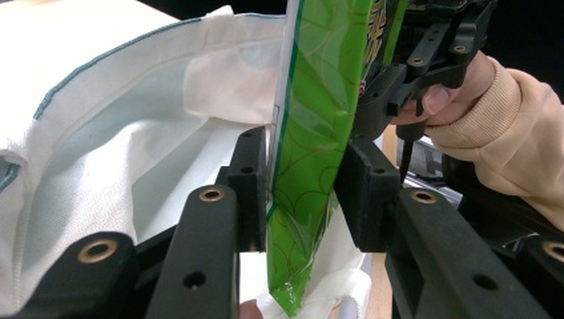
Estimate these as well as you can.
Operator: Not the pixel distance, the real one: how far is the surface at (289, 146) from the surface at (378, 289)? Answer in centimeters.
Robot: 23.9 cm.
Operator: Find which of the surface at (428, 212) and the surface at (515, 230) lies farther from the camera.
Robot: The surface at (515, 230).
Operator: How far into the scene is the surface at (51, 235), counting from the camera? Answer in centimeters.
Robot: 13.2 cm.
